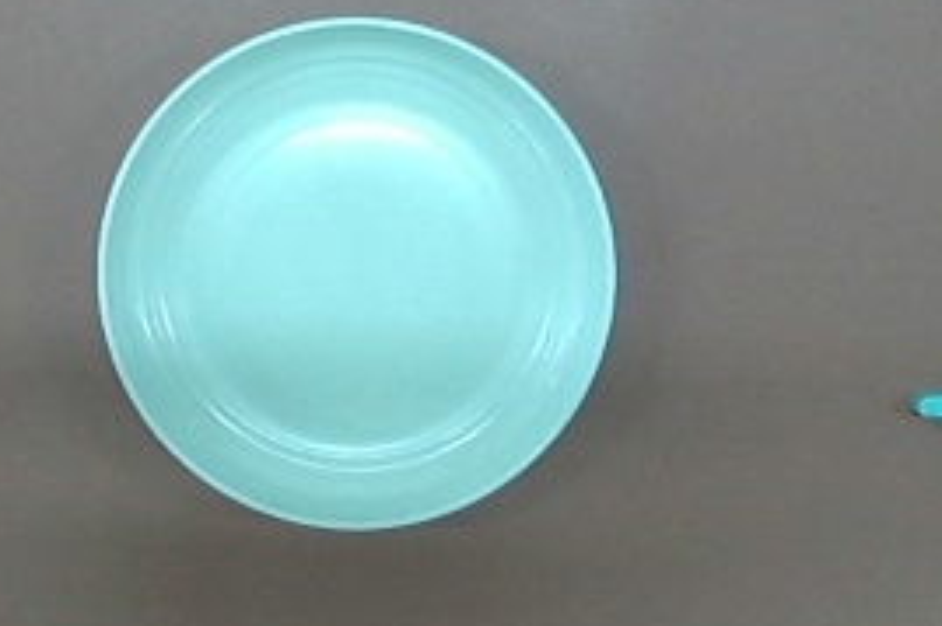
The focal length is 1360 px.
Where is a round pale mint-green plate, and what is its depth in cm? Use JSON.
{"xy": [355, 274], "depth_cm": 54.0}
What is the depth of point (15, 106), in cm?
53.9
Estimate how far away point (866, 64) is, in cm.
53.5
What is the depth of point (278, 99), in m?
0.528
